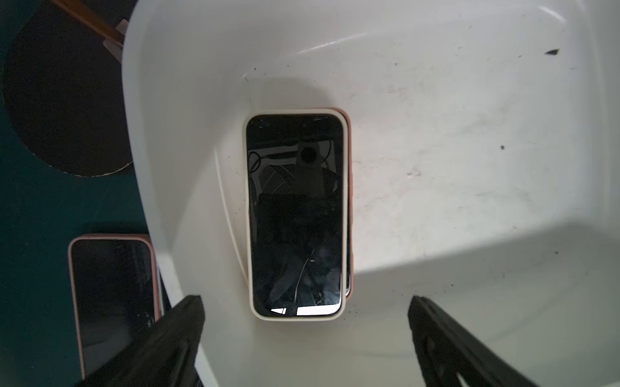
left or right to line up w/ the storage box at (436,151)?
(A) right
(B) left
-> A
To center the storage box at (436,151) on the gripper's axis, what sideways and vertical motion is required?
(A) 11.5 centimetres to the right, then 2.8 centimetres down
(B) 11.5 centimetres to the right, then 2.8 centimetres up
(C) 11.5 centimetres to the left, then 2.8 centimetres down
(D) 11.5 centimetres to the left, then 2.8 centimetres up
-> B
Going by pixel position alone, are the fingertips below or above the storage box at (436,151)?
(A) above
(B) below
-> B
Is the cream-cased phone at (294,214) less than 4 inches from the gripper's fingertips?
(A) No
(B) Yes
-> B
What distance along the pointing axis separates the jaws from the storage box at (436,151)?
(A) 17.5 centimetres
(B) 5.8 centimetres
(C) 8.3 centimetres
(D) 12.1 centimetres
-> D
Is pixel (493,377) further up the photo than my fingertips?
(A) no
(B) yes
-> A
